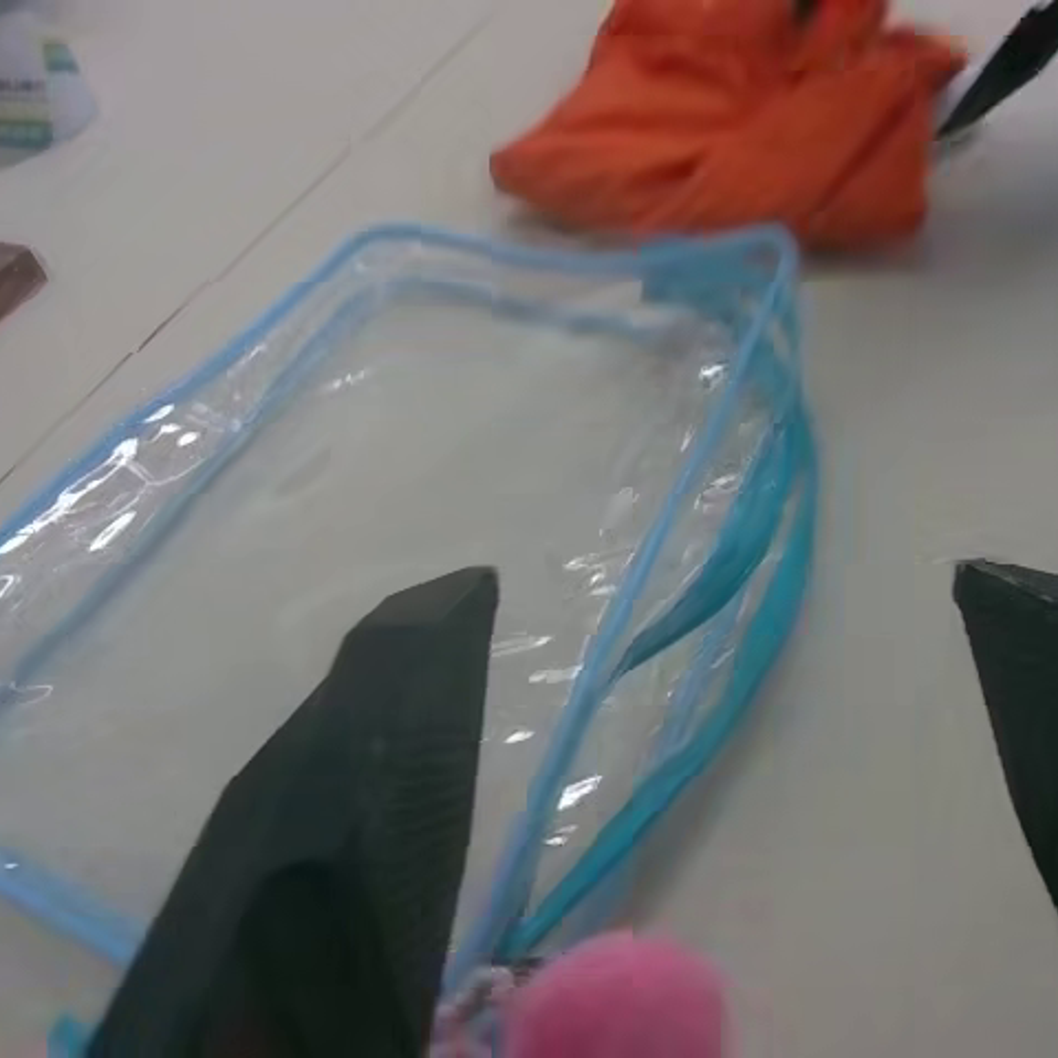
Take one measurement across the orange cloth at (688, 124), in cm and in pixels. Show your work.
Actual span ≈ 16.1 cm
Edge pixels: (538, 124), (933, 124)
Apparent span = 933 - 538 = 395 px
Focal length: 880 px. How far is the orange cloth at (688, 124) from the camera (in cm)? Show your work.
Depth = focal length × actual span / apparent span = 880 × 16.1 / 395 = 35.9 cm
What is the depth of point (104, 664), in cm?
23.8
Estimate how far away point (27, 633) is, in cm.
24.4
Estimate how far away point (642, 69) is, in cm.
37.4
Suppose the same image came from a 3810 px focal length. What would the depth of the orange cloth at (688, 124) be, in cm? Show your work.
Depth = focal length × actual span / apparent span = 3810 × 16.1 / 395 = 155.3 cm
